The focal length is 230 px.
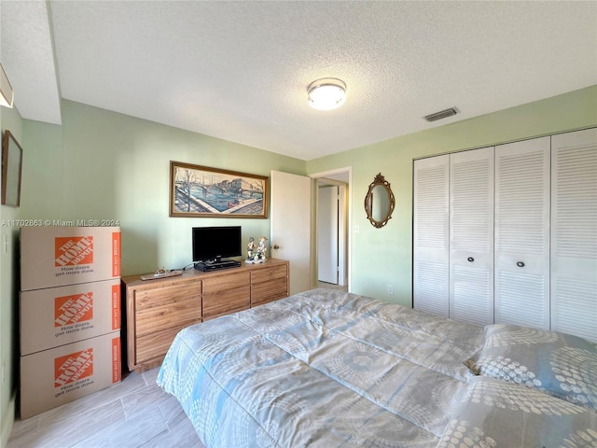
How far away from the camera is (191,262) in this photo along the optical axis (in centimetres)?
282

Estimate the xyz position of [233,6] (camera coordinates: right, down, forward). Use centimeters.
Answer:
(-33, -112, 120)

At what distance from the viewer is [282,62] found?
5.26 feet

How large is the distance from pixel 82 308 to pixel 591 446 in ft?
8.93

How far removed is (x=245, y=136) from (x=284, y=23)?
5.98 feet

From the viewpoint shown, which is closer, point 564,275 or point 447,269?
point 564,275

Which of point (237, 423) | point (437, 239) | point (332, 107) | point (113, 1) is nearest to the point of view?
point (237, 423)

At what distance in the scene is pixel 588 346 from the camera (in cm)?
112

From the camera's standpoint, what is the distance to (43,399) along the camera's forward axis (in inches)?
65.1

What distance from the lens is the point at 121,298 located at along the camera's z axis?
6.96 feet

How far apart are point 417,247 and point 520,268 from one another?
937mm

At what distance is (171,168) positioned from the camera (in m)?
2.65

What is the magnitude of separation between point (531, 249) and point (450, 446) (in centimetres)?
239

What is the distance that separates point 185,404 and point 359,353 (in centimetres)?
95

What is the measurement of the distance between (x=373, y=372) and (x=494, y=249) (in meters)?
2.15

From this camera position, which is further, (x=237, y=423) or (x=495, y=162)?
(x=495, y=162)

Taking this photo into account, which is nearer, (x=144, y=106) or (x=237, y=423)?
(x=237, y=423)

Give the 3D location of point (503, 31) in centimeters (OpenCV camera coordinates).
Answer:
(119, -112, 135)

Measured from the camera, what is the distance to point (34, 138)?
6.33 feet

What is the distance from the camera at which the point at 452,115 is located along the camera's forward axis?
7.89 ft

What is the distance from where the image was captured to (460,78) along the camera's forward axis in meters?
1.80

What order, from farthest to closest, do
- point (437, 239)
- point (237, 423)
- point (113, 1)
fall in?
point (437, 239) → point (113, 1) → point (237, 423)

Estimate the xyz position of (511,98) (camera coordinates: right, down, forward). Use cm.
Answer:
(192, -113, 209)
